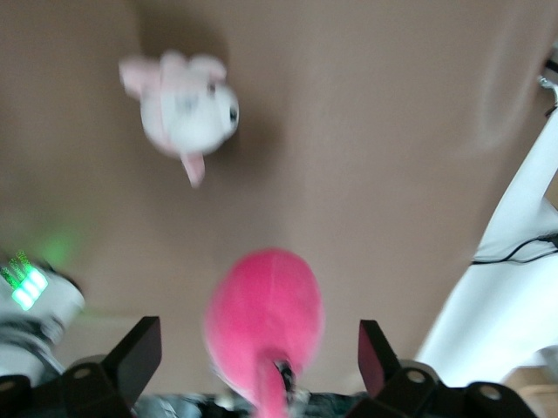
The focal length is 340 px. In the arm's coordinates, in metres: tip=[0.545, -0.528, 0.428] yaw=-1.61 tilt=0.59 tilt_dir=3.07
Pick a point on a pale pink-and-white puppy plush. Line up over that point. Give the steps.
Pale pink-and-white puppy plush: pixel (183, 109)
Where the gripper would land: (277, 73)
Gap right in the image ≈ -0.108 m
Gap up in the image ≈ 0.000 m
Image right, in the arm's axes = (cos(yaw), sin(yaw)) = (cos(-1.61), sin(-1.61)) = (-0.039, -0.999)
Image up, in the arm's axes = (-sin(yaw), cos(yaw)) = (0.999, -0.039)
Move = gap right * image right + gap up * image up = -0.108 * (-0.039, -0.999) + 0.000 * (0.999, -0.039) = (0.004, 0.108) m
New position = tip + move = (0.545, -0.528) + (0.004, 0.108) = (0.549, -0.420) m
Length of the move = sqrt(0.004^2 + 0.108^2) = 0.108 m
Lined up before moving (within 0.02 m)? 0.108 >= 0.02, so no
